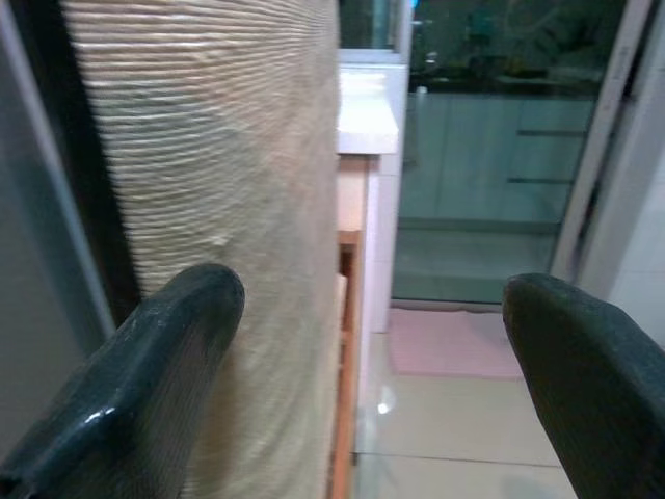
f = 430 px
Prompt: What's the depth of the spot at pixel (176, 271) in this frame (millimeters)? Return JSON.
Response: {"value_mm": 109}

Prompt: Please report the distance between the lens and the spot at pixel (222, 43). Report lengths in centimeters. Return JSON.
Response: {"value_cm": 10.5}

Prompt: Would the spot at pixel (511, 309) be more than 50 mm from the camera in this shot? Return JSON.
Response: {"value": true}

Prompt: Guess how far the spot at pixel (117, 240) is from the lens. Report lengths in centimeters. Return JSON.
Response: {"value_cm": 10.1}

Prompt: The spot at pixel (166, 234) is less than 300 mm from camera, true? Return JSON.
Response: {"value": true}

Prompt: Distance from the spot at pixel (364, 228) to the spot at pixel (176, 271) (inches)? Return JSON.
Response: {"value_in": 23.1}

